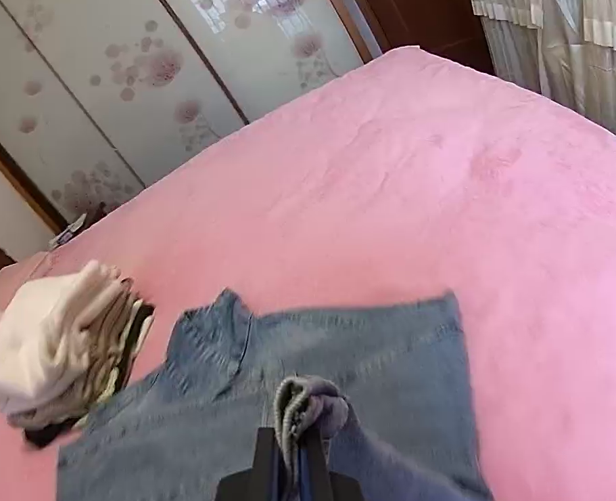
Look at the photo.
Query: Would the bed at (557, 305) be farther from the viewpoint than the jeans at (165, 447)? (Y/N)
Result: N
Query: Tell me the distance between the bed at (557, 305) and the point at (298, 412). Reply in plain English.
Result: 13.0 in or so.
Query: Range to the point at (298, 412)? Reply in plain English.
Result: It's about 4.5 in away.
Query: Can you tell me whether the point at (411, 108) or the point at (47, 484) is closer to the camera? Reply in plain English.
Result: The point at (47, 484), by the look of it.
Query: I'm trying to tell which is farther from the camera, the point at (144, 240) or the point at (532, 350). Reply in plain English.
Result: The point at (144, 240).
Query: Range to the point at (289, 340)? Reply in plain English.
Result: I'd estimate 18.9 in.
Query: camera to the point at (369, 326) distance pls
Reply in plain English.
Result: Approximately 17.2 in.
